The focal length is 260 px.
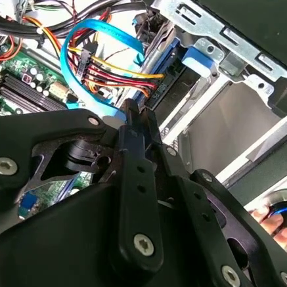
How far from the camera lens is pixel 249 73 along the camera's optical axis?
0.496 ft

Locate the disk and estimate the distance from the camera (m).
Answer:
(200, 54), 0.147 m

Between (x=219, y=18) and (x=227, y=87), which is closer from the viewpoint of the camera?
(x=219, y=18)

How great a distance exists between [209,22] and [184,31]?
0.097 feet

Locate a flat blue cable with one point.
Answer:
(102,30)

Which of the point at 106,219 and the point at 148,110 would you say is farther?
the point at 148,110

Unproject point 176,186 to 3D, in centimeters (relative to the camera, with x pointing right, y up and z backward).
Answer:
(1.2, -1.6, -10.0)

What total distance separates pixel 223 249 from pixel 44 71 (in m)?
0.30

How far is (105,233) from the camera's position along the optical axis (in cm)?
7.2

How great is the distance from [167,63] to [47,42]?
0.691 ft

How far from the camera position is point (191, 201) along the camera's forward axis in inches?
3.60

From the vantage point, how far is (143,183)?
0.09m

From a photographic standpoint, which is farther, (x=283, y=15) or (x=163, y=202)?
(x=283, y=15)

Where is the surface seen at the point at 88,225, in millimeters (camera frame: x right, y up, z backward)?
(-15, -23, -71)

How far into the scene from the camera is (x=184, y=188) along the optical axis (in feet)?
0.32

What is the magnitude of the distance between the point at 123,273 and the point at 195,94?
12.8cm

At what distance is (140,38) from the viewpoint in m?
0.27

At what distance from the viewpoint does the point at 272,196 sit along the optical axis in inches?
15.85

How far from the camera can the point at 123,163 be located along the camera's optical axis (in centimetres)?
9.2
